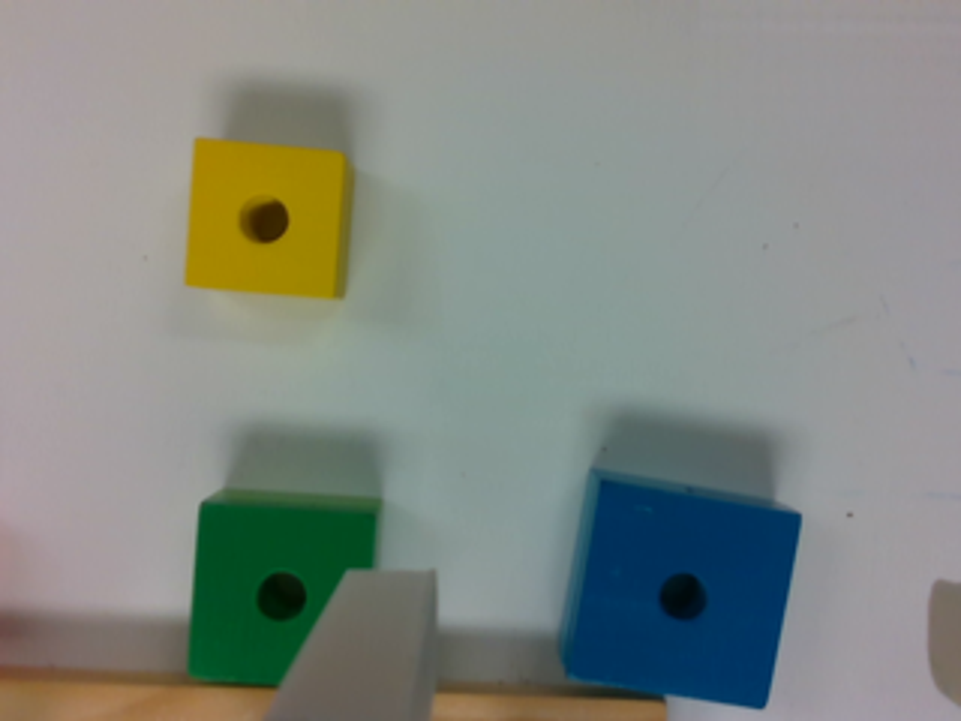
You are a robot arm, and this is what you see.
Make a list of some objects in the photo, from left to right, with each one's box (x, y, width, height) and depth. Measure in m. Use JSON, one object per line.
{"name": "yellow cube", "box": [186, 138, 165, 159], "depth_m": 0.325}
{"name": "green cube", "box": [189, 490, 189, 195], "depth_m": 0.313}
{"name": "blue cube", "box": [562, 469, 240, 240], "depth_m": 0.331}

